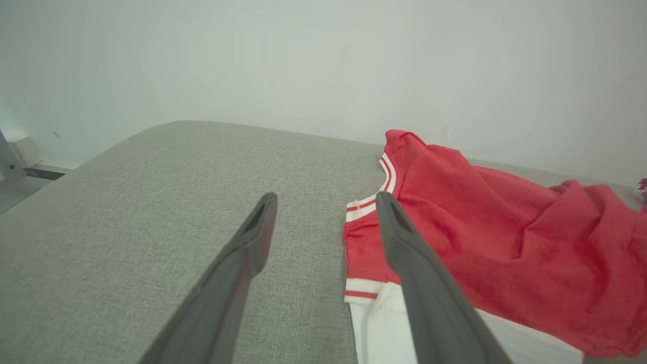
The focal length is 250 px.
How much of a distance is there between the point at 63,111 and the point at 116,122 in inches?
6.00

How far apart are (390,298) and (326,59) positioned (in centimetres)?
52.3

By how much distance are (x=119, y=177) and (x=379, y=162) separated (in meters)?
0.34

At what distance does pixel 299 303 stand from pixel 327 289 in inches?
0.96

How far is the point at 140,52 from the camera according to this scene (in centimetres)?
54.1

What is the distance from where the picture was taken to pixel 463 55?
0.52 metres

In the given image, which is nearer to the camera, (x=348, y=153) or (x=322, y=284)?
(x=322, y=284)

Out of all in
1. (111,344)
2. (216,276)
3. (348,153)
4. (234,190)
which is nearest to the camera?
(216,276)

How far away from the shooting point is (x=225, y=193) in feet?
0.88

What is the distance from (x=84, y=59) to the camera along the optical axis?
1.817 ft

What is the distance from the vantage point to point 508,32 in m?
0.49

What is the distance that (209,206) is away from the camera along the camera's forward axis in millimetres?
250

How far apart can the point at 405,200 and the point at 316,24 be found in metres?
0.44

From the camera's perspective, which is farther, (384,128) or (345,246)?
(384,128)

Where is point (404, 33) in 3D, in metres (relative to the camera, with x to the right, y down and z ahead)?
(0.174, -0.339, 0.508)

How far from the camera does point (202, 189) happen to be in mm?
273

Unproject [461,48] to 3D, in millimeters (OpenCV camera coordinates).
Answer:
(302, -314, 517)

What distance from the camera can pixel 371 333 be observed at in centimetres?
16.6

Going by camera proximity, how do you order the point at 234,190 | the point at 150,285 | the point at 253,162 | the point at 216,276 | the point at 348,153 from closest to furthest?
the point at 216,276, the point at 150,285, the point at 234,190, the point at 253,162, the point at 348,153

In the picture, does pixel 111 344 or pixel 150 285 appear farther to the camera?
pixel 150 285

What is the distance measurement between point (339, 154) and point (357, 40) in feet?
1.01

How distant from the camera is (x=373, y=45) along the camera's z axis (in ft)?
1.72

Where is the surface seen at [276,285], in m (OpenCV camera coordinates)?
(-0.036, 0.073, 0.191)
